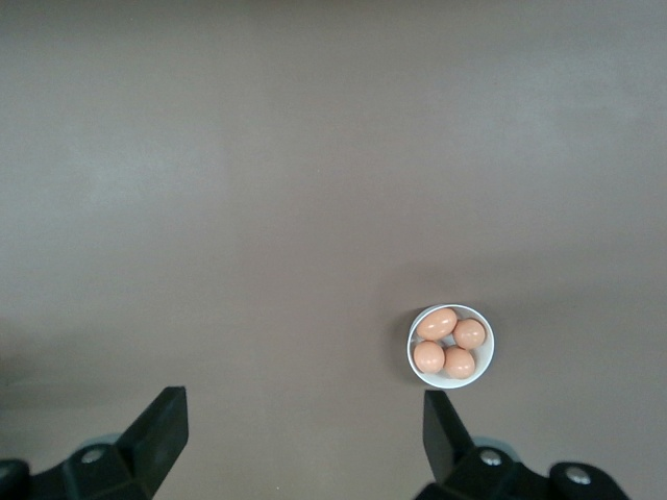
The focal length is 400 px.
Give the lateral move that would center the gripper on the egg at x=439, y=323. (Unit: cm)
right 15.4 cm

how far is the egg at x=439, y=323 in front of gripper along the direction its pointing
(Unit: cm)
37.2 cm

